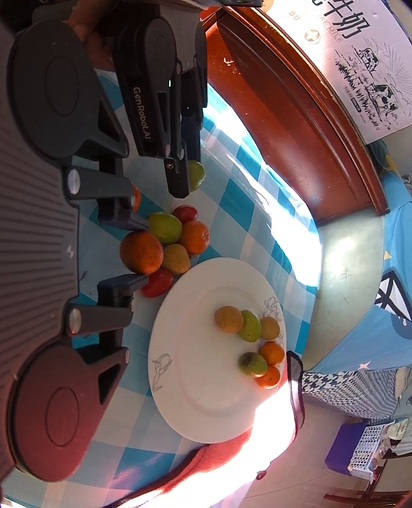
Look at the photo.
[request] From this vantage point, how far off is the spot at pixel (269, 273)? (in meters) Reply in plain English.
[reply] Its depth is about 0.327m.
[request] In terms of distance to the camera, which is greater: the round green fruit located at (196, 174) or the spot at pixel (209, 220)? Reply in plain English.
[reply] The spot at pixel (209, 220) is further.
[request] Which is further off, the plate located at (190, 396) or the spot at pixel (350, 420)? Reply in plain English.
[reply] It would be the spot at pixel (350, 420).
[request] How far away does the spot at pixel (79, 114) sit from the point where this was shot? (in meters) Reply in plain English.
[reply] It's about 0.052m away.
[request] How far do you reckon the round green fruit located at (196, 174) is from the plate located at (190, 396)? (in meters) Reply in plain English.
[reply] Close to 0.201m.
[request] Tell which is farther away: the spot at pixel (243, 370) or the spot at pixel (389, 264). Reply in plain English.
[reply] That would be the spot at pixel (389, 264).
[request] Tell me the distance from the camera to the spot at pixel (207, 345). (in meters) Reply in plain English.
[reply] Estimated at 0.222m.
